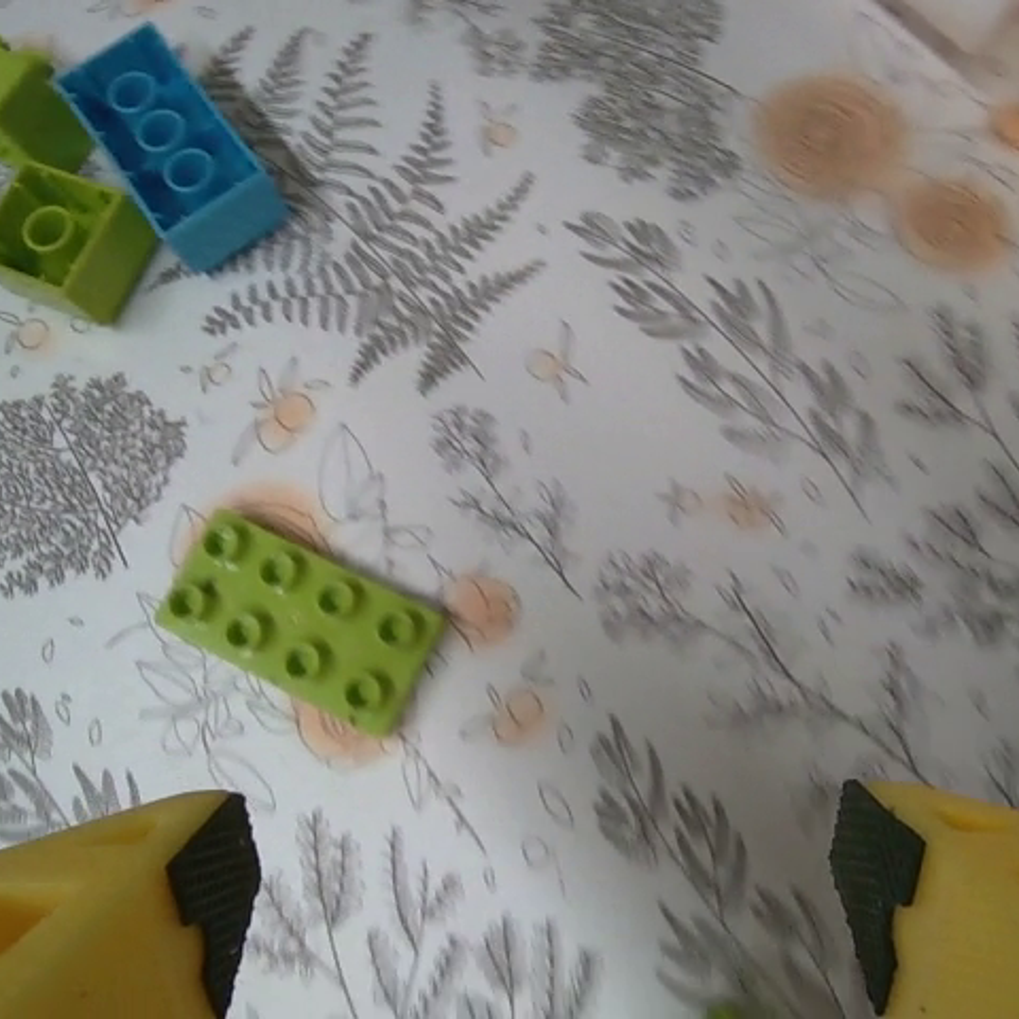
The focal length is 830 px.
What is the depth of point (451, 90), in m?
0.243
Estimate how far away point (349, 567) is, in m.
0.208
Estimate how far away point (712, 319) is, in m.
0.219
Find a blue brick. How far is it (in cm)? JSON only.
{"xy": [173, 145], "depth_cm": 21.7}
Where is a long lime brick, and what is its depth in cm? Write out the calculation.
Location: (302, 618)
Edges: (187, 556), (418, 677)
Span in the image = sqrt((418 - 187)^2 + (677 - 556)^2) = 261 px
Actual span: about 6.4 cm
Distance = focal length * actual span / span in the image = 830 * 6.4 / 261 = 20.4 cm
